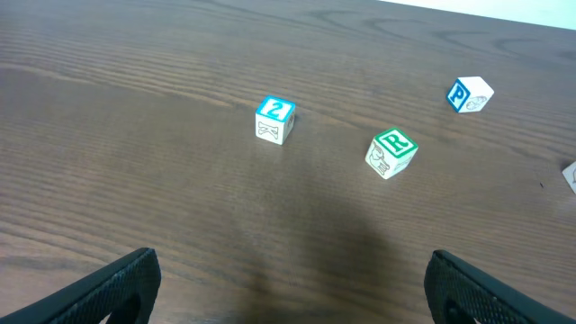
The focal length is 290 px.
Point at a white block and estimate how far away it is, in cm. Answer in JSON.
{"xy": [274, 112], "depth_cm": 26.4}
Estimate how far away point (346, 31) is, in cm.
43.9
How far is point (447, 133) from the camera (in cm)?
31.3
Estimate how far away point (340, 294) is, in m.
0.201
